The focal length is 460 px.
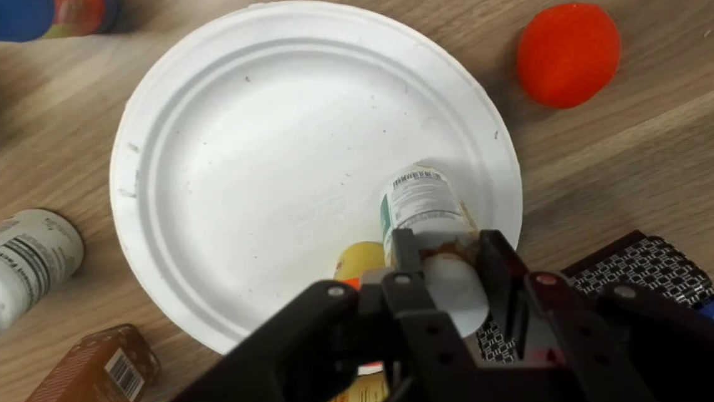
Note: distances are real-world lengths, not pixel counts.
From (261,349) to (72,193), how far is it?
0.742 ft

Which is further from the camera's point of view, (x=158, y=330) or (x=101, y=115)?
(x=158, y=330)

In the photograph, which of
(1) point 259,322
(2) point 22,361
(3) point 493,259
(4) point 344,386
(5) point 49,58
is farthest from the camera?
(2) point 22,361

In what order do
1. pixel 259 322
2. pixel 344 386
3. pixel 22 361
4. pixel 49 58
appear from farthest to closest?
pixel 22 361, pixel 259 322, pixel 49 58, pixel 344 386

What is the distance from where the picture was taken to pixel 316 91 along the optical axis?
0.238 meters

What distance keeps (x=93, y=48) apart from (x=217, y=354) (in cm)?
20.0

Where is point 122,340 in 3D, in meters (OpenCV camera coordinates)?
(-0.147, 0.088, 0.292)

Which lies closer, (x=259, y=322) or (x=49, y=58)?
(x=49, y=58)

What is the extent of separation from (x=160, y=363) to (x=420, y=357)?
11.13 inches

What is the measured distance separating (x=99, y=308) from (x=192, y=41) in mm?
189

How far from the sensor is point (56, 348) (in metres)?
0.314

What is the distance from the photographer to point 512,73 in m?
0.232

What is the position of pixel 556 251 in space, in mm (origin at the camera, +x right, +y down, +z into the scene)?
(119, 30, 271)

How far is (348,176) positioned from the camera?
0.257 metres

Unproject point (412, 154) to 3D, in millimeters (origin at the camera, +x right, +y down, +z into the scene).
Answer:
(30, -25, 250)

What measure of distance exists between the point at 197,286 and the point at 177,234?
0.034 metres

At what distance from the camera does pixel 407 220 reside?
184 millimetres

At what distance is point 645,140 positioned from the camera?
0.798 ft

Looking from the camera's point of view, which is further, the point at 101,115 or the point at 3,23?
the point at 101,115

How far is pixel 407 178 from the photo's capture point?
0.755 feet

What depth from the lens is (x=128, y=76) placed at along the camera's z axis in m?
0.241

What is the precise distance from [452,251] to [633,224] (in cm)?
15.3

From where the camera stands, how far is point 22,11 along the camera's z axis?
0.551 feet
